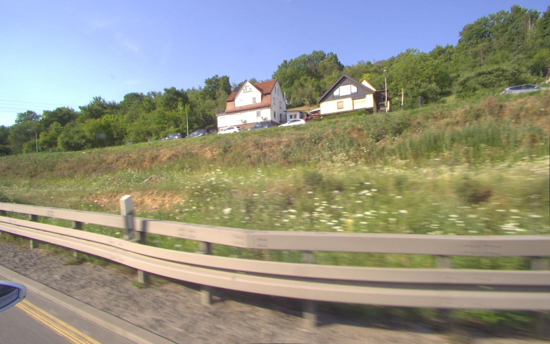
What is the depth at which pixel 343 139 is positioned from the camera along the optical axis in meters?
23.3

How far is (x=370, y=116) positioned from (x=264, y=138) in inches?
446

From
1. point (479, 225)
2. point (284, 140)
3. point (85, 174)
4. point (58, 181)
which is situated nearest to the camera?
point (479, 225)

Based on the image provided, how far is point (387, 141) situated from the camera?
69.6 feet

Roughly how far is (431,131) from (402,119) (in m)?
3.61

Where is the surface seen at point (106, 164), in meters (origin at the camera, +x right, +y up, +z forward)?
(-22.13, 1.55, 36.92)

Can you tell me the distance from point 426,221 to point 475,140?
13489mm

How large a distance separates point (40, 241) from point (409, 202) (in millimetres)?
8458

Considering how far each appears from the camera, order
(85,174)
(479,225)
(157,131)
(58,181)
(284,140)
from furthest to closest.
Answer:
(157,131), (85,174), (58,181), (284,140), (479,225)

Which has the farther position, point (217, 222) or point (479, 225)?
point (217, 222)

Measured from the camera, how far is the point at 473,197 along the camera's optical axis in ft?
23.4

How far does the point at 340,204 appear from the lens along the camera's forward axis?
7626 millimetres

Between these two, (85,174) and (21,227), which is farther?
(85,174)

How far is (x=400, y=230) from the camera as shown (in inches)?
237

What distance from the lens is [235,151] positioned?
29.8 m

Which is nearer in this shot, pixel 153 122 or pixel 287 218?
pixel 287 218

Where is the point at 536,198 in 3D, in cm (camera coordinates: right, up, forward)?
(594, -46, 639)

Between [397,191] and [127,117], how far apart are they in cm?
8042

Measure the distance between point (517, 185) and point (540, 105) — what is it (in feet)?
57.8

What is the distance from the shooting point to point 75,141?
6493cm

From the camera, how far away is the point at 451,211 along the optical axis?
18.6 feet

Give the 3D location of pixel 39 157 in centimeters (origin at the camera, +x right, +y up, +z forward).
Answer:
(-3975, 326, 4737)

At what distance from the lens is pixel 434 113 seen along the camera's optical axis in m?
21.1
